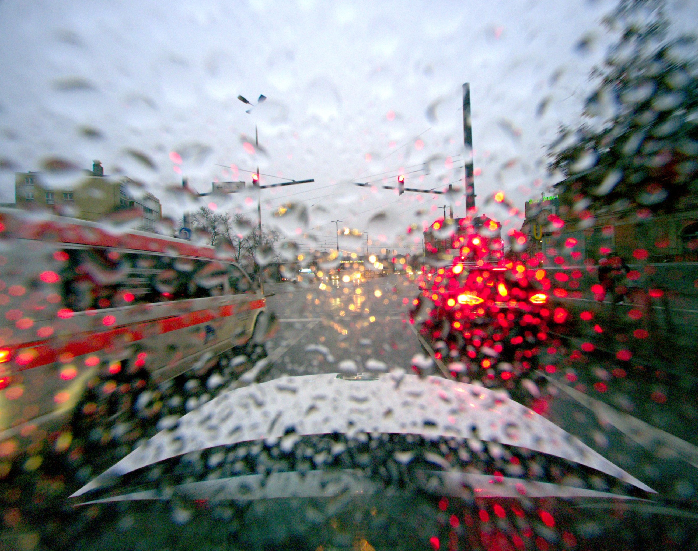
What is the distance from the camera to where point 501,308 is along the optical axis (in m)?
4.96

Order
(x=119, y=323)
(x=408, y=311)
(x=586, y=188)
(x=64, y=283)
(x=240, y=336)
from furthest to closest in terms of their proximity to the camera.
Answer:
(x=408, y=311) → (x=586, y=188) → (x=240, y=336) → (x=119, y=323) → (x=64, y=283)

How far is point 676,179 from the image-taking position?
14.7 ft

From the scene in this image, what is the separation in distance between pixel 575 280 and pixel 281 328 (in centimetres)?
1693

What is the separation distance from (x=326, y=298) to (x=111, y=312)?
191 feet

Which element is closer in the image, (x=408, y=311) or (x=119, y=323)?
(x=119, y=323)

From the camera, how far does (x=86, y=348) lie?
2.27 metres

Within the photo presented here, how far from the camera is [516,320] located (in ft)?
16.0

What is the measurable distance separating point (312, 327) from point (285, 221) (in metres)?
7.32

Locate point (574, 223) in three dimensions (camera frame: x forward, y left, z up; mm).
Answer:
(29455, -24897, 5664)

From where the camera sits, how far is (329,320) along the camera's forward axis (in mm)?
8780

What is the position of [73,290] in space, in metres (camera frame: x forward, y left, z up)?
(2.33, 2.49, -0.15)

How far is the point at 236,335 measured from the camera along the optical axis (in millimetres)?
4841

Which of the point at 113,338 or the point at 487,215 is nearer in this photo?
the point at 113,338

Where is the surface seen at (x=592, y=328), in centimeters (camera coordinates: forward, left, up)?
(618, -563, -127)

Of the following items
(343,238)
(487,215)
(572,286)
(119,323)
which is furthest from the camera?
(343,238)

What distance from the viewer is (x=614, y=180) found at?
438 cm

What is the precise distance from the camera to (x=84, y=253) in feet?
7.92

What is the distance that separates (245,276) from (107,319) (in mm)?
2969

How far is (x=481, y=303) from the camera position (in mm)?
5029

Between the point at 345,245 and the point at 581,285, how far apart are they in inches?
1908

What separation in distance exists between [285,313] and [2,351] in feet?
28.5

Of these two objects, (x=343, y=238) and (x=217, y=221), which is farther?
(x=343, y=238)
